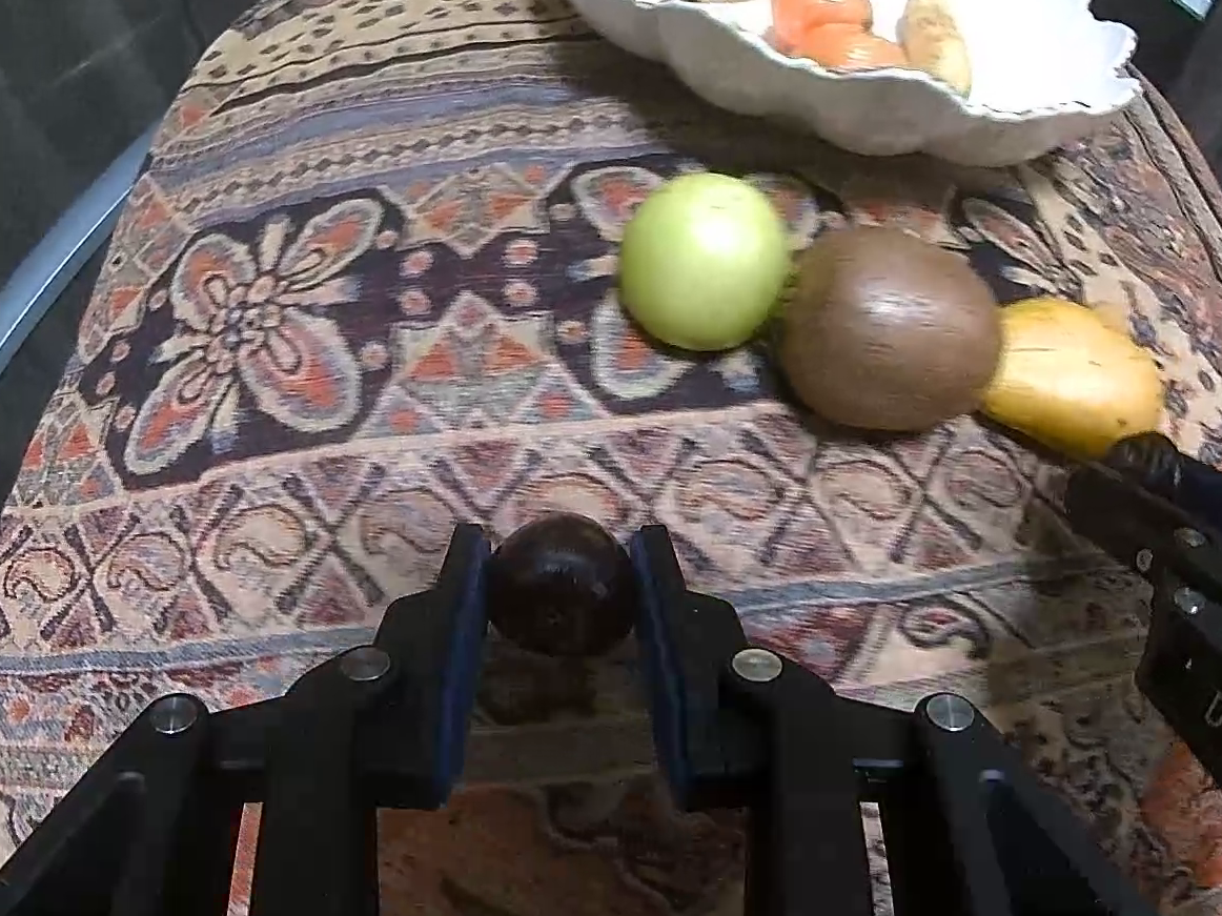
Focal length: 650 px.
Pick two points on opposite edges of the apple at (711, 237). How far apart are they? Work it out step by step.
Real span ≈ 4.7 cm
Edges: (675, 346), (732, 176)
Span in the image = √((732 - 675)² + (346 - 176)²) = 179 px
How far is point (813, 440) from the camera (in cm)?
16.5
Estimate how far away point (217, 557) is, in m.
0.15
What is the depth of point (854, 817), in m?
0.05
